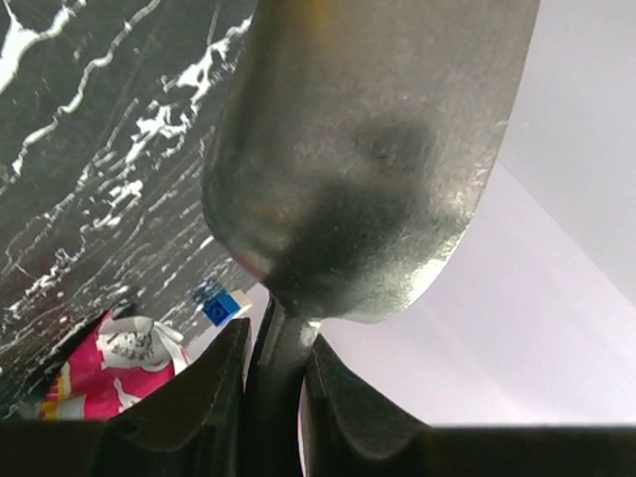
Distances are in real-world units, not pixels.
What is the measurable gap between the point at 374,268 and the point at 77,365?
15.91 inches

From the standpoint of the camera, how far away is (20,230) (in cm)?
24.5

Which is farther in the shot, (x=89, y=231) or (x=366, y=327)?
(x=366, y=327)

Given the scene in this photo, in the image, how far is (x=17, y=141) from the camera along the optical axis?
0.198 meters

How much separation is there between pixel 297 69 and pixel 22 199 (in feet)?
0.636

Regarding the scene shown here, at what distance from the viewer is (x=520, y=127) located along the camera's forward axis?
69.8 centimetres

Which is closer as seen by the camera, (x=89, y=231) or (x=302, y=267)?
(x=302, y=267)

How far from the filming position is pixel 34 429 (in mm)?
32

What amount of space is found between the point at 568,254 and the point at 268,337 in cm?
84.6

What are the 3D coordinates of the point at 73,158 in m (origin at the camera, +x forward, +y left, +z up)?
(0.234, 0.114, 0.037)

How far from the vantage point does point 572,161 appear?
646 mm

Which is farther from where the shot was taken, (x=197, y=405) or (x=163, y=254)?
(x=163, y=254)

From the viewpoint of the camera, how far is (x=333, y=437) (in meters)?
0.066

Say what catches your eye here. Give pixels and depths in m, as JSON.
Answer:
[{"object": "scoop", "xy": [376, 122], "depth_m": 0.089}]

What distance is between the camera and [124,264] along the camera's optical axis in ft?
1.245

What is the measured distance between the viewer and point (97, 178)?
0.261 meters

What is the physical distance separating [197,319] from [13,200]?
0.551m

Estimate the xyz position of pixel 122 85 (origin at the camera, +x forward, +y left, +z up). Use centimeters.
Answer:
(22.0, 8.5, 6.6)
